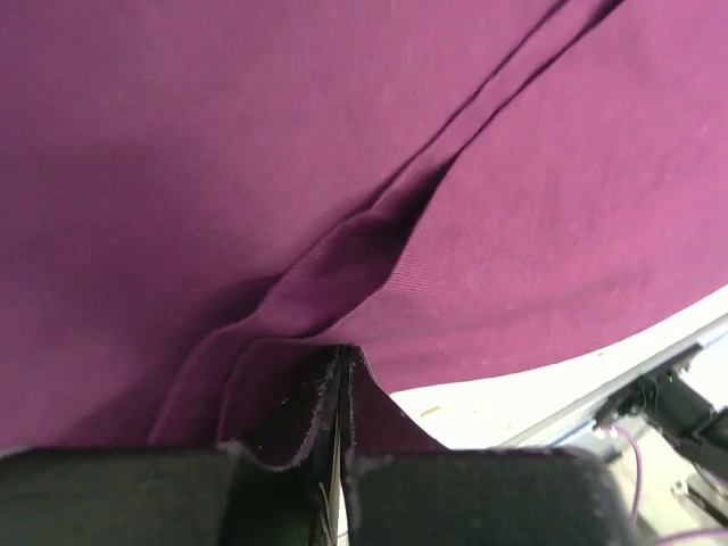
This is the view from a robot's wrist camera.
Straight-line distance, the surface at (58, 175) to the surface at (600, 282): 20.2 cm.
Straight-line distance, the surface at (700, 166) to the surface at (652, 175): 2.8 cm.
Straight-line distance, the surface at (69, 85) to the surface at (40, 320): 5.0 cm.
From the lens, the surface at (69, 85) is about 6.9 cm away.
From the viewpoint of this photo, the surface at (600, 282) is 20.0 cm away.
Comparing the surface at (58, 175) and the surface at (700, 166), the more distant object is the surface at (700, 166).
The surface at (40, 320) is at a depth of 9.2 cm.
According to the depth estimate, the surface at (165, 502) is 3.1 cm from the camera.
